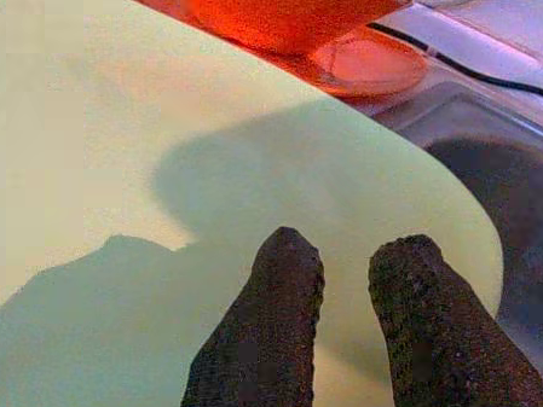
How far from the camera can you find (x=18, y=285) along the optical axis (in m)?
0.111

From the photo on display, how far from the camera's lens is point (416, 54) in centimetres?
34.3

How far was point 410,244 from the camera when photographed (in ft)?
0.301

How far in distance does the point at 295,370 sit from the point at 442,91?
353mm

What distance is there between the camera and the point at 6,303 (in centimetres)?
10.8

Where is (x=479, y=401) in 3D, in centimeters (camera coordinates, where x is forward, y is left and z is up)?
(5.8, -2.6, -2.5)

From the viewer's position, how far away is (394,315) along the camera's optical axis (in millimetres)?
85

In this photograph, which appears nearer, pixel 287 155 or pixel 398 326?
pixel 398 326

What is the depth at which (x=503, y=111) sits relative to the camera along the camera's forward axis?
0.374 metres

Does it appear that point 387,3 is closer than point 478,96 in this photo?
Yes

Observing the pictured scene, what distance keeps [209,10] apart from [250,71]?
0.091 metres

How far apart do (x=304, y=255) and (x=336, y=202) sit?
81mm

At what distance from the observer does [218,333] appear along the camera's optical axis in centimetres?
7.1

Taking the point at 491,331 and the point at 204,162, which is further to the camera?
the point at 204,162

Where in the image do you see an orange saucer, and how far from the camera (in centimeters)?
(352,58), 31.9 centimeters

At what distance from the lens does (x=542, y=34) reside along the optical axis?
1.329 ft

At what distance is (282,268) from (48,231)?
0.070 metres

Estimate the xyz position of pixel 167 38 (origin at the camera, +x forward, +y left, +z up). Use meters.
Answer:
(0.212, 0.043, 0.070)
